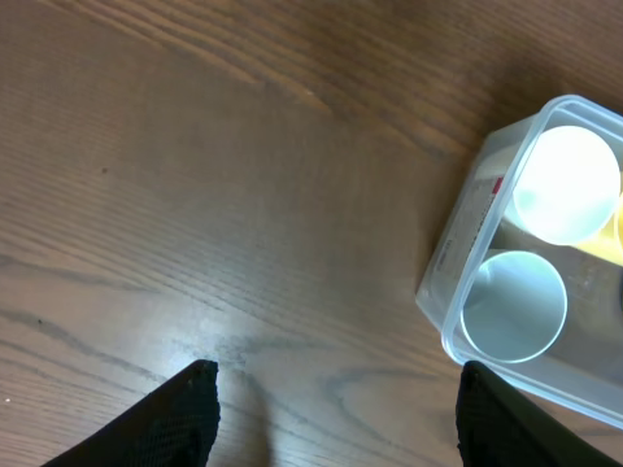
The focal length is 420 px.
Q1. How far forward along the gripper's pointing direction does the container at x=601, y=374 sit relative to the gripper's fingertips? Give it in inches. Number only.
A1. 9

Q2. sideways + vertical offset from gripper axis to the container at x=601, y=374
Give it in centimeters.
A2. 26 to the right, 22 down

